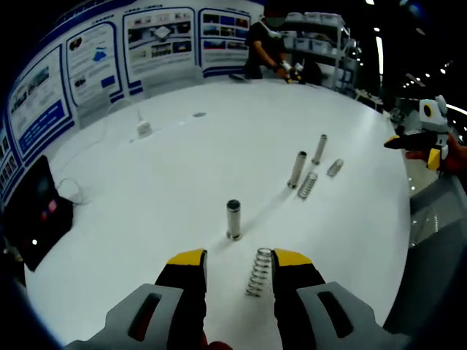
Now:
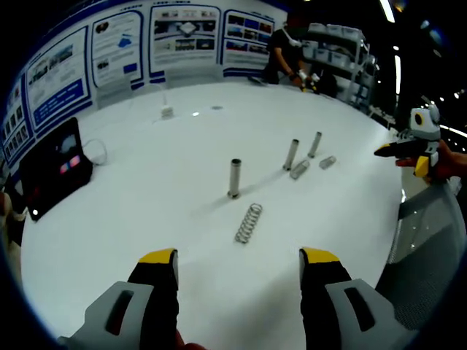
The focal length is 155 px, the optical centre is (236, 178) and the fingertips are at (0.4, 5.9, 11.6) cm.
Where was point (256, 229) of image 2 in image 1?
[268, 279]
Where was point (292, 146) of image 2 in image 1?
[298, 160]
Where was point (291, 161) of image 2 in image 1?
[297, 177]
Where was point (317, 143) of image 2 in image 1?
[322, 148]
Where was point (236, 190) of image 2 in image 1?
[237, 232]
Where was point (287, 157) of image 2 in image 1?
[293, 173]
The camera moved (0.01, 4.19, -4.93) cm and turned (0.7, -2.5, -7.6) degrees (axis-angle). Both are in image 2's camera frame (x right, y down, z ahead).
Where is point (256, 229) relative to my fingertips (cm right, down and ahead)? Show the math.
Match in image 1: (268, 279)
Lens distortion: too large to triangulate
Depth: about 17.7 cm
Right of the camera: about 2.4 cm
Down from the camera: about 6.0 cm
From the fingertips = (right, down, depth) - fingertips = (2.4, 6.0, 17.7) - (0.4, 5.9, 11.6) = (2.0, 0.1, 6.1) cm
Between the fingers? no
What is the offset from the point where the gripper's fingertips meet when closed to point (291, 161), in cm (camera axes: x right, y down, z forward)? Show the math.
Match in image 1: (297, 177)
Lens distortion: small
With the camera's turn undone = (297, 177) rotated by (-0.7, 2.5, 7.6) degrees = (304, 188)
Shift in y = 188 - 161 = 27 px
Pixels from centre = 188 - 178 = 10 px
Depth = (focal length * move down - pixels from centre * move ahead) / shift = (155 * 4.19 - 10 * (-4.93)) / 27 = (649.45 - (-49.3)) / 27 = 698.75 / 27 = 25.9 cm
Right of the camera: about 9.7 cm
Down from the camera: about -3.0 cm
From the fingertips = (right, down, depth) - fingertips = (9.7, -3.0, 25.9) - (0.4, 5.9, 11.6) = (9.3, -8.9, 14.3) cm
Between the fingers? no
